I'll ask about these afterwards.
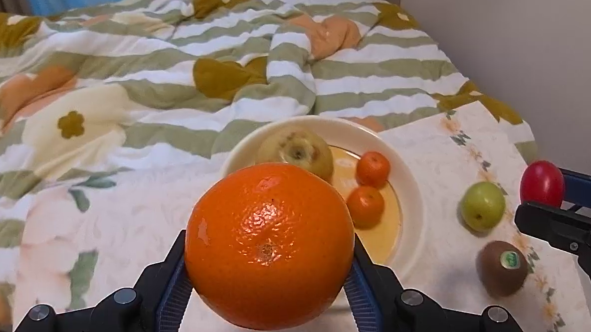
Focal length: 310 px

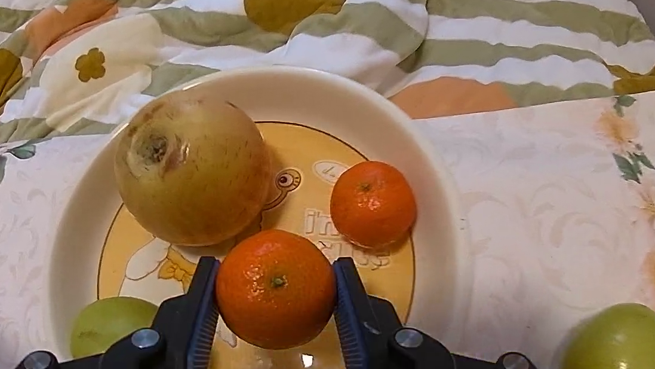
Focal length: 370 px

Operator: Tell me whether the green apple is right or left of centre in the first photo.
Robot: right
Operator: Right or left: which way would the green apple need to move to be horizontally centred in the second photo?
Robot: right
